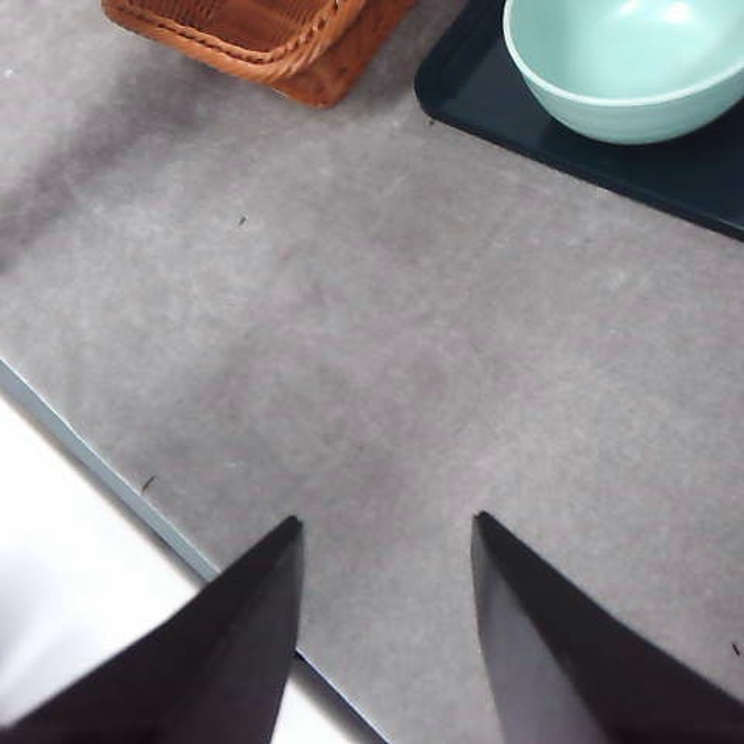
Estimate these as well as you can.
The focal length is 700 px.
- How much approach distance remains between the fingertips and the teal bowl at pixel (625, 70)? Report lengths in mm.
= 279
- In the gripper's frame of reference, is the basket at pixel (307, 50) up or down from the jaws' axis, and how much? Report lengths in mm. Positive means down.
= -94
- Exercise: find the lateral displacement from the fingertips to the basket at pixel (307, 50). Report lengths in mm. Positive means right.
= -39
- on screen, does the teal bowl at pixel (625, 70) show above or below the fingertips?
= above
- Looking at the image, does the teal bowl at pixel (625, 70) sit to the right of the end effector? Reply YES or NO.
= YES
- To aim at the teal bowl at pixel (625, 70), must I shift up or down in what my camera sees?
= up
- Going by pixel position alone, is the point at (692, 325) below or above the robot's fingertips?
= above
